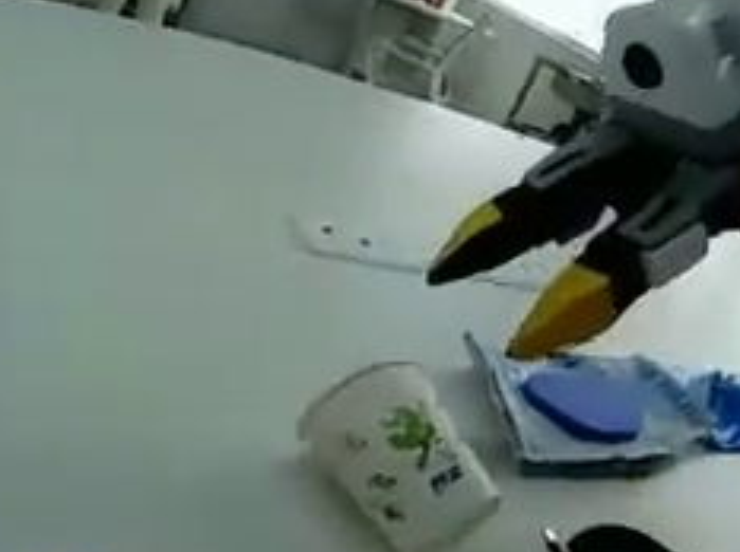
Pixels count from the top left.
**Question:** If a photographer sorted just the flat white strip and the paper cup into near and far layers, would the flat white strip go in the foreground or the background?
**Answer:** The background

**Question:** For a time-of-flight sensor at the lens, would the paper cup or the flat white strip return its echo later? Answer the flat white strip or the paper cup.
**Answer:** The flat white strip

